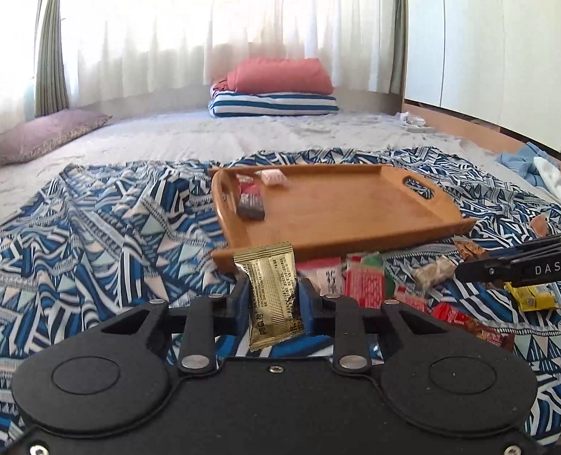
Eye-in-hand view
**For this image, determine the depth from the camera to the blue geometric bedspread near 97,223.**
roughly 32.7 cm

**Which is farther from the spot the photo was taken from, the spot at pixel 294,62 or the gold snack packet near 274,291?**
the spot at pixel 294,62

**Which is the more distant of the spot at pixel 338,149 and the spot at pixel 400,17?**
the spot at pixel 400,17

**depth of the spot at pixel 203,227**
roughly 33.2 cm

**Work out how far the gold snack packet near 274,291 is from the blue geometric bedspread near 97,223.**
roughly 32.5 cm

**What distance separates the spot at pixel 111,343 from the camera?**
roughly 6.0 cm

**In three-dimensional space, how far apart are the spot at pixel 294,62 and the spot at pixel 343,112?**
roughly 39.8 cm

